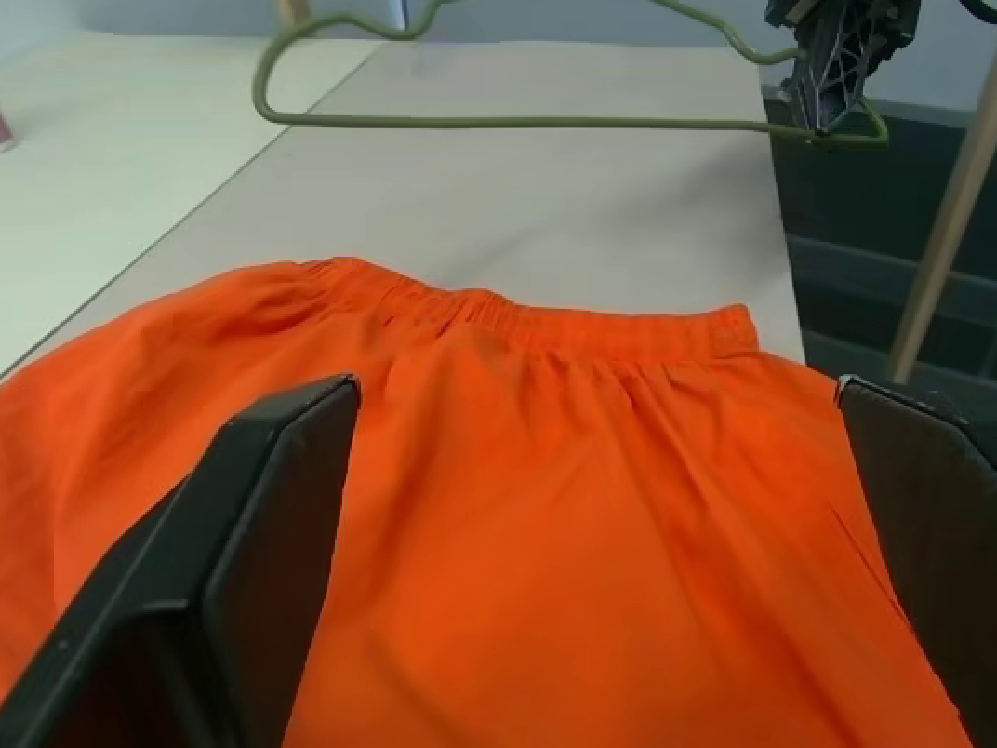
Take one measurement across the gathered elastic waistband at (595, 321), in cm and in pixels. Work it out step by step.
Real size ≈ 20.4 cm
Opposite edges: (325, 289), (755, 341)
Size in pixels = sqrt((755 - 325)^2 + (341 - 289)^2) = 433 px
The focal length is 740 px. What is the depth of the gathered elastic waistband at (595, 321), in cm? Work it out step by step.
Depth = focal length * real size / size in pixels = 740 * 20.4 / 433 = 34.9 cm
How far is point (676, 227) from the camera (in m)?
0.438
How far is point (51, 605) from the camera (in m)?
0.229
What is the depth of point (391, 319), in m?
0.344
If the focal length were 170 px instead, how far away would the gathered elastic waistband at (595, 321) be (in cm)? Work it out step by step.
Depth = focal length * real size / size in pixels = 170 * 20.4 / 433 = 8.0 cm
